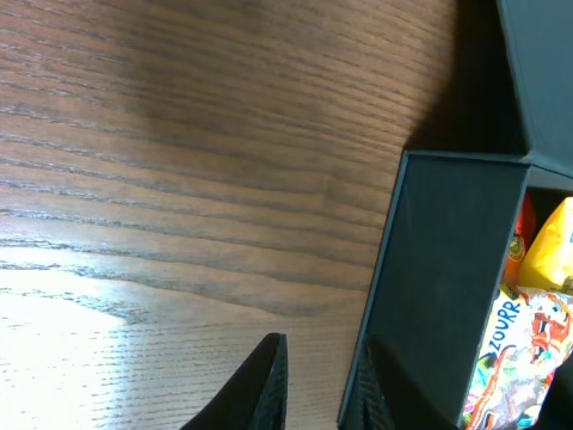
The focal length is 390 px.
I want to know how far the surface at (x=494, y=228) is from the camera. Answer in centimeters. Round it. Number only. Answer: 16
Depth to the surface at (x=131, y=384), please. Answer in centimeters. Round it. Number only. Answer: 19
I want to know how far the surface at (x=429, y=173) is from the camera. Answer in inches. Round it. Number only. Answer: 8
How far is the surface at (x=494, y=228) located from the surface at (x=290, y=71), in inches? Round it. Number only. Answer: 5
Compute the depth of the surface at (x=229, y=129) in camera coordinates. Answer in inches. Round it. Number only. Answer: 7
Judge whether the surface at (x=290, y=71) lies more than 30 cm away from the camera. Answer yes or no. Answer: no
